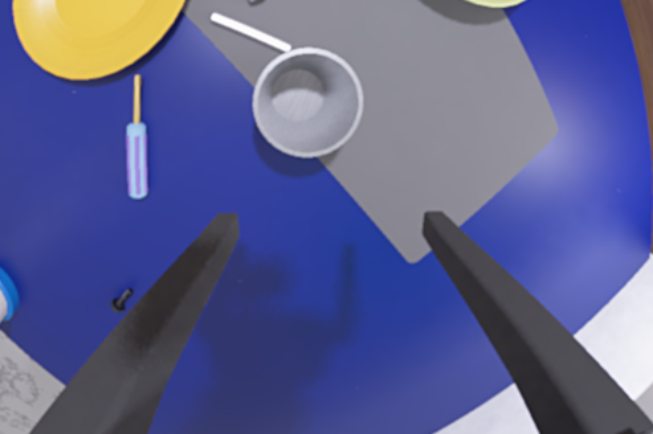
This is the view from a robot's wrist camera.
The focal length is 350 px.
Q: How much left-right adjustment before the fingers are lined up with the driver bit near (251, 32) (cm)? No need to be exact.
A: left: 6 centimetres
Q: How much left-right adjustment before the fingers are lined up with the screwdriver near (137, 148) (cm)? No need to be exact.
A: left: 17 centimetres
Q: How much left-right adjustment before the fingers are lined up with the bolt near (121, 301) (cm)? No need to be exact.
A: left: 23 centimetres
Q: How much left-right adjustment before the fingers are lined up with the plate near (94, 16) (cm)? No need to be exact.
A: left: 21 centimetres
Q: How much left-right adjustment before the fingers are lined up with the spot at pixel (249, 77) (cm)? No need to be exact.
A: left: 7 centimetres
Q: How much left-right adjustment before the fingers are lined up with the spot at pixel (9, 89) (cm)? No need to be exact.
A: left: 33 centimetres
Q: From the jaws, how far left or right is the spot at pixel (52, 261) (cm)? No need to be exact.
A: left: 32 centimetres
